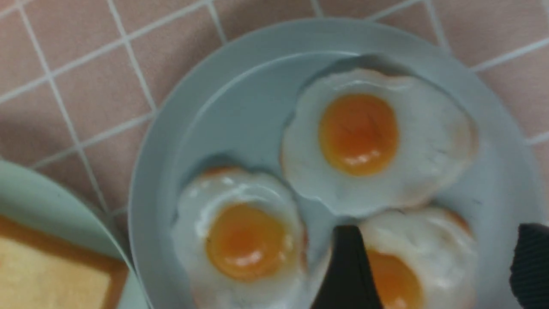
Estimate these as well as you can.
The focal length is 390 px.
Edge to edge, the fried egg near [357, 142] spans 8.7 centimetres.
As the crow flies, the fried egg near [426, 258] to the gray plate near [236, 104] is 11.6 centimetres.
